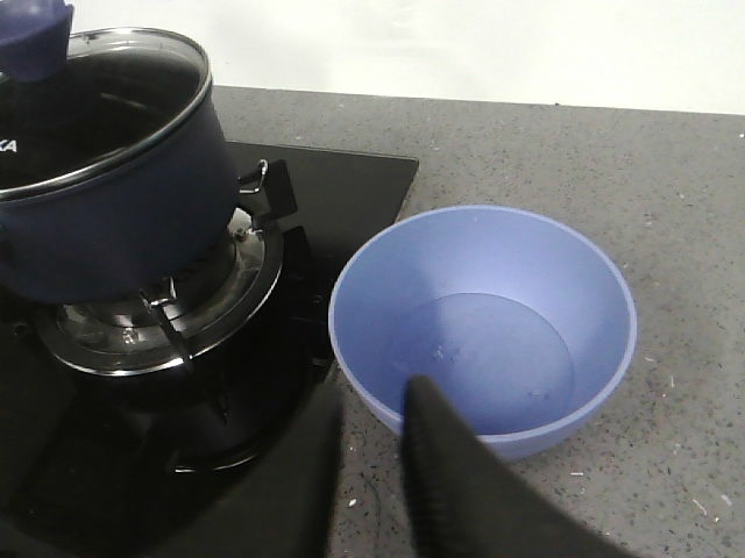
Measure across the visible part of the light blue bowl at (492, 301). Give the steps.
Actual size ~ 14.5 cm
Edges: (333, 291), (629, 362)
Apparent size = sqrt((629 - 333)**2 + (362 - 291)**2) = 304 px
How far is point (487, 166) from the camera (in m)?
0.478
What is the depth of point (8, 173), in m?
0.272
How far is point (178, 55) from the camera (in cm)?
34.8
